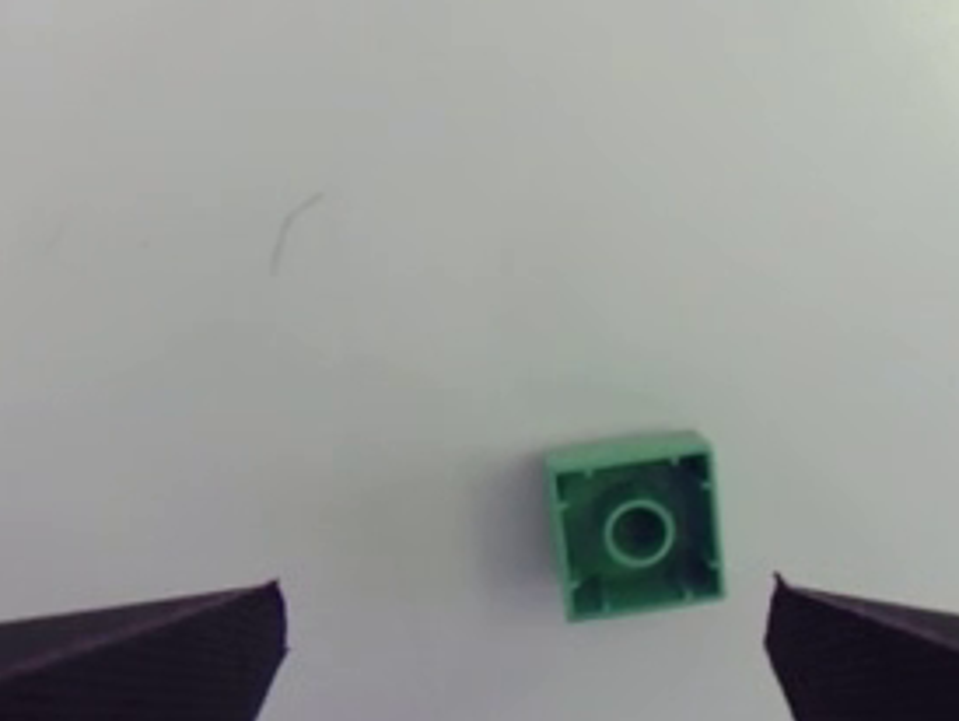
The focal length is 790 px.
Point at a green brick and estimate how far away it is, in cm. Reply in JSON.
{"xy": [631, 488], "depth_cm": 15.6}
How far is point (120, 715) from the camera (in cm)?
6.6
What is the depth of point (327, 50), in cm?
15.7
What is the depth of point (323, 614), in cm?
17.4
